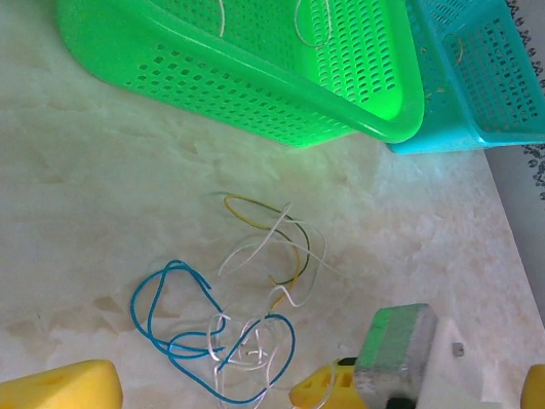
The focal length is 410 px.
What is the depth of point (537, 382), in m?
0.089
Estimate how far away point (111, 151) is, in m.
0.233
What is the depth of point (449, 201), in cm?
51.4
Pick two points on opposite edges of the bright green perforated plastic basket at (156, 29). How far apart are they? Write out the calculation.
Real size ≈ 23.5 cm
Edges: (84, 66), (417, 66)
Size in pixels = 417 - 84 = 333 px
